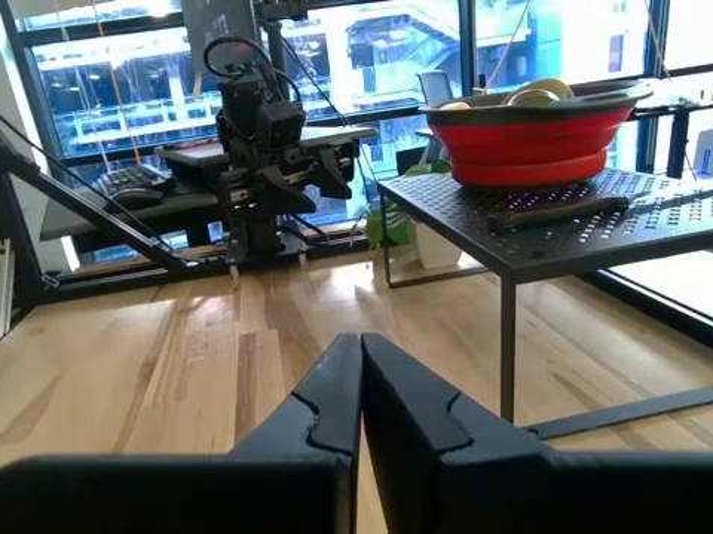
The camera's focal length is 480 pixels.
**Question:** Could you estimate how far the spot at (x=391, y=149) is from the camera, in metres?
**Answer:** It's roughly 3.805 metres from the lens.

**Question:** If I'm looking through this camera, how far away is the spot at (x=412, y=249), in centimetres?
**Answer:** Depth: 75.0 centimetres.

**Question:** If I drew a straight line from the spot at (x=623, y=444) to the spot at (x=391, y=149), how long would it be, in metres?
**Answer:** Around 3.620 metres.

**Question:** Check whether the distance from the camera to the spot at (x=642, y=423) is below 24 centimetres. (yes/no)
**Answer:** no

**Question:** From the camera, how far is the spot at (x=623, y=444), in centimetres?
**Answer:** It's roughly 33.9 centimetres from the lens.

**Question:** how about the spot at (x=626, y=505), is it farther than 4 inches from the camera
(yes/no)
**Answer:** no

